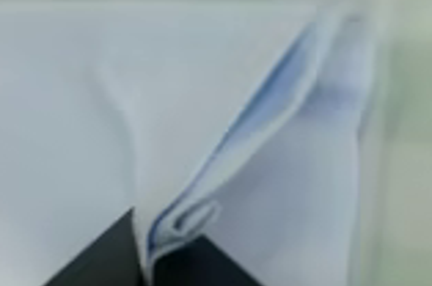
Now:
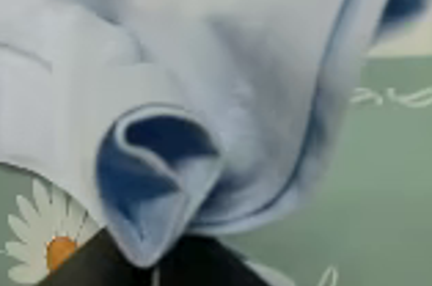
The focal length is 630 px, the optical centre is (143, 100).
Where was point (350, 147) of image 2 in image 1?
out of view
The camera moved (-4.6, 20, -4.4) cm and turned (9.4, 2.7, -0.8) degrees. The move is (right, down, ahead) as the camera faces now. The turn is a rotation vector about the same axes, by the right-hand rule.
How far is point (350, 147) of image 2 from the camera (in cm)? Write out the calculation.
In image 1: out of view, so can't triangulate
Estimated depth ~ 30.7 cm
